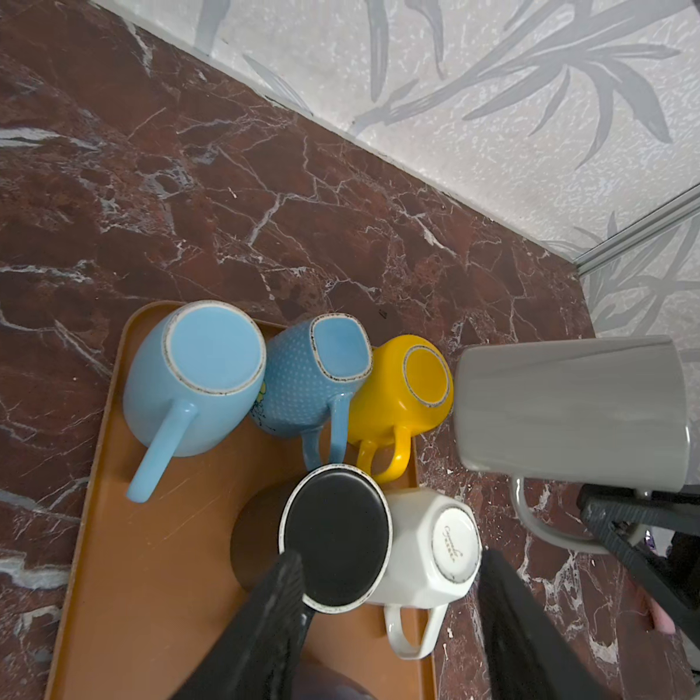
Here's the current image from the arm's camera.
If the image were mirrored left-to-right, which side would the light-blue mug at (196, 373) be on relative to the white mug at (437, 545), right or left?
Right
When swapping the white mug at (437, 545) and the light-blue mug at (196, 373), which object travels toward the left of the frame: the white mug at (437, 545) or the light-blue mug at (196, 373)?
The white mug
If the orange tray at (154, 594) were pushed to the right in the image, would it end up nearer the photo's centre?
Yes
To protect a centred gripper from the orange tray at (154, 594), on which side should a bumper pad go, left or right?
Left
